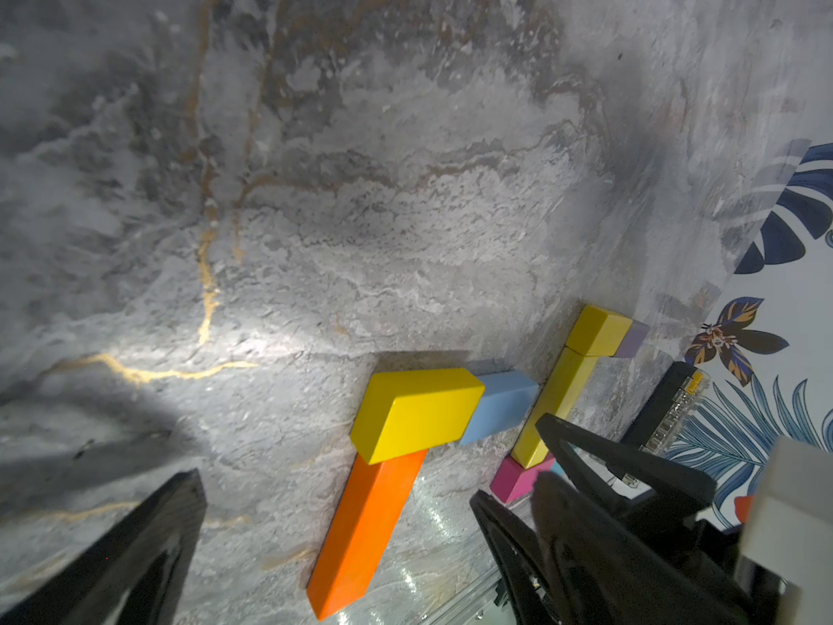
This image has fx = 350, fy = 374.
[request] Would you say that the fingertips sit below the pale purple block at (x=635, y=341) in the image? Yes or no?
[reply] yes
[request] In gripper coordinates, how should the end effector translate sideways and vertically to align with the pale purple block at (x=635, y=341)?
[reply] 22.4cm to the right; 7.5cm down
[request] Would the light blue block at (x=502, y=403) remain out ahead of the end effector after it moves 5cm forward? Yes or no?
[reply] yes
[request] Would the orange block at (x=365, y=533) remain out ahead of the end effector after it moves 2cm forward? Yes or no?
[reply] yes
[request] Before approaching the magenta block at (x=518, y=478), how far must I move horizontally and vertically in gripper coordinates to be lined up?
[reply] 11.1cm to the right; 13.9cm down
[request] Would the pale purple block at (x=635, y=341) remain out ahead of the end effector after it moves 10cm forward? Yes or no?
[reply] yes
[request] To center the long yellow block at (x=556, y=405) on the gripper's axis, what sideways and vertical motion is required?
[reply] 13.3cm to the right; 8.6cm down
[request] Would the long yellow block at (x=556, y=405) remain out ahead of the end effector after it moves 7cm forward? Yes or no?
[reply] yes
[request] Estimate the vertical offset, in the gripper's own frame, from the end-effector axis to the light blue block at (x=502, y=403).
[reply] 4.0cm down
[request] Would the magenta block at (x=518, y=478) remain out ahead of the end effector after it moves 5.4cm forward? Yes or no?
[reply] yes
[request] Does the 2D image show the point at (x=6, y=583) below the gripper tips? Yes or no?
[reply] yes
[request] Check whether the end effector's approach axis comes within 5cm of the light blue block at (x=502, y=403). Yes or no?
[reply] no
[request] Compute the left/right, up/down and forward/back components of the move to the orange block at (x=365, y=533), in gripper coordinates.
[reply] 0.1cm to the left; 7.3cm down; 3.4cm forward
